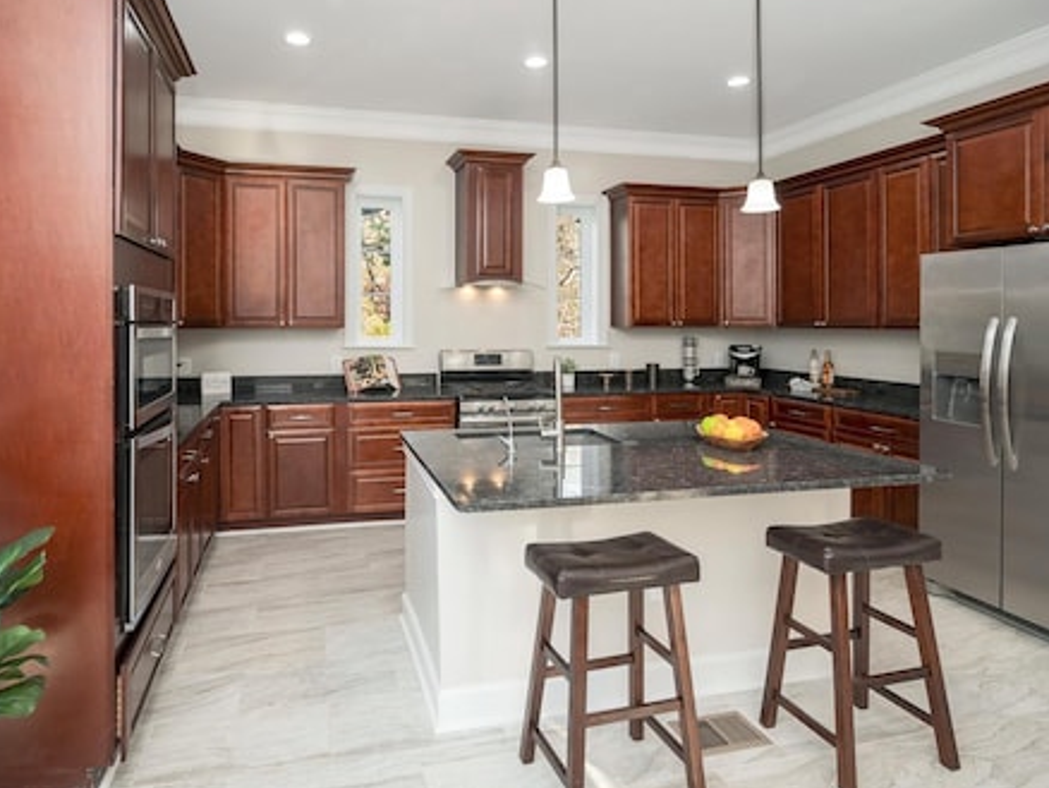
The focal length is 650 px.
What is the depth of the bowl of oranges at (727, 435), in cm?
243.9
